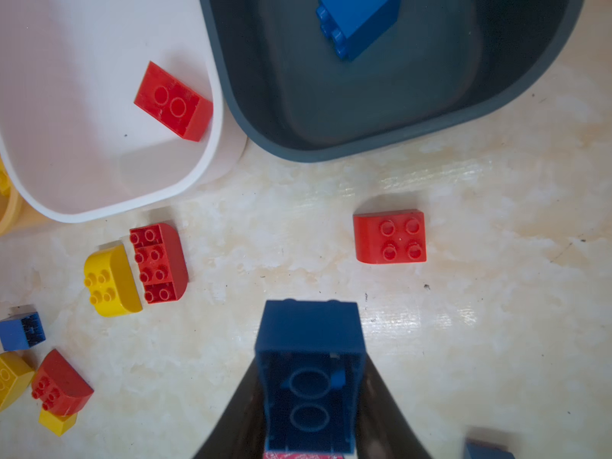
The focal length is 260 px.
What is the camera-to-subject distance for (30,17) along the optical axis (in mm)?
196

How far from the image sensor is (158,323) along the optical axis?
257 millimetres

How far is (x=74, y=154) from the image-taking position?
209mm

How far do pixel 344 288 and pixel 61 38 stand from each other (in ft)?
1.003

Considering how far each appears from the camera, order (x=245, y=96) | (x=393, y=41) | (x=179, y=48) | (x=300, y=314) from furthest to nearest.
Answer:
(x=179, y=48)
(x=393, y=41)
(x=245, y=96)
(x=300, y=314)

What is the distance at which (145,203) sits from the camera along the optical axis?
15.8cm

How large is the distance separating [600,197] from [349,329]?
0.658 ft

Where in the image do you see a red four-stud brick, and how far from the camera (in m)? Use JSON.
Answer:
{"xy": [389, 236], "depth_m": 0.175}

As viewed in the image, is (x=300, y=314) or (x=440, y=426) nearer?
(x=300, y=314)

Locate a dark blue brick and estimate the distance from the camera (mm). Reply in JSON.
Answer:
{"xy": [310, 345], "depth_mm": 69}

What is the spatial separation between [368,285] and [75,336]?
1.035 feet

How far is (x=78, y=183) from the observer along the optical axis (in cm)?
20.2

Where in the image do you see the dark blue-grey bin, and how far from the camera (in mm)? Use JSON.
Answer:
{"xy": [256, 131], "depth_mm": 134}

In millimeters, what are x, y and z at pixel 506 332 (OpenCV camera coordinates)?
(145, 69, 186)

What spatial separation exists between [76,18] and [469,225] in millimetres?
353

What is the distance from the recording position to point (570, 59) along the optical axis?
0.151 meters

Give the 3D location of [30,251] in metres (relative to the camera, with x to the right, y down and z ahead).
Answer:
(-0.295, 0.022, 0.280)

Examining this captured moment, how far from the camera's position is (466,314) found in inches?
7.50

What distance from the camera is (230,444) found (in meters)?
0.059

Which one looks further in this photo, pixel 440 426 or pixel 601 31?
pixel 440 426
